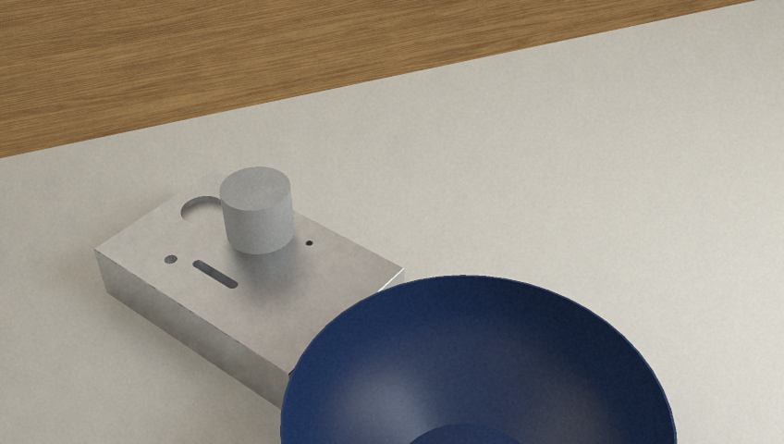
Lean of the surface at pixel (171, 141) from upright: 90 degrees
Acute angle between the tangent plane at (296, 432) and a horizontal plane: 71 degrees
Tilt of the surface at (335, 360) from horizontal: 71 degrees
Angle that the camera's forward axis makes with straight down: 49 degrees
